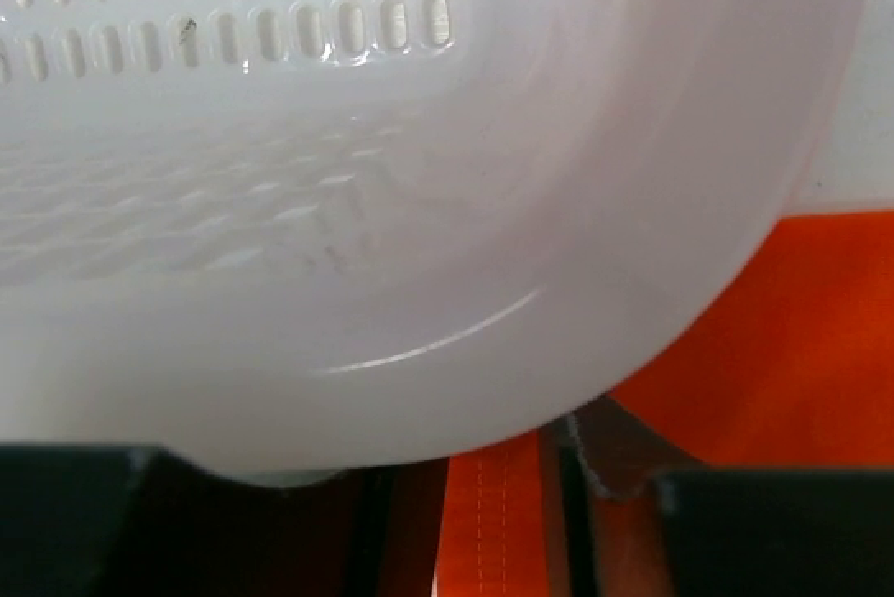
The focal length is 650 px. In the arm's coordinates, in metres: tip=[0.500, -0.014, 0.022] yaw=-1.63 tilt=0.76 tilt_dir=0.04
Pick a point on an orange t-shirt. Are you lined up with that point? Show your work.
Orange t-shirt: pixel (884, 344)
Where the gripper would land, going straight down: (497, 337)
Error right in the picture ~ 0.089 m
Error up in the picture ~ 0.001 m
Picture right, in the arm's axes = (cos(yaw), sin(yaw)) = (cos(-1.63), sin(-1.63)) = (-0.059, -0.998)
Picture up, in the arm's axes = (-sin(yaw), cos(yaw)) = (0.998, -0.059)
Move = error right * picture right + error up * picture up = 0.089 * (-0.059, -0.998) + 0.001 * (0.998, -0.059) = (-0.004, -0.089) m
Goal = tip + move = (0.500, -0.014) + (-0.004, -0.089) = (0.496, -0.103) m
Length of the move = sqrt((-0.004)**2 + (-0.089)**2) = 0.089 m
Lined up (within 0.02 m)? 0.089 >= 0.02, so no
